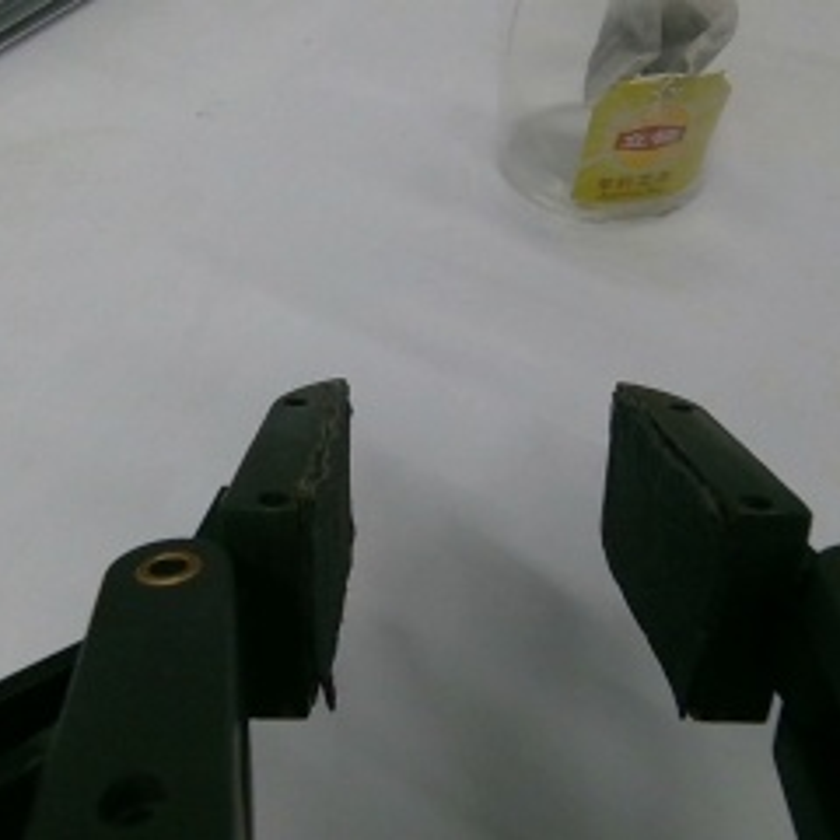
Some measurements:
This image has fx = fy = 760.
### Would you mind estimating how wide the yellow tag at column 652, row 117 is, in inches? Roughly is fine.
1

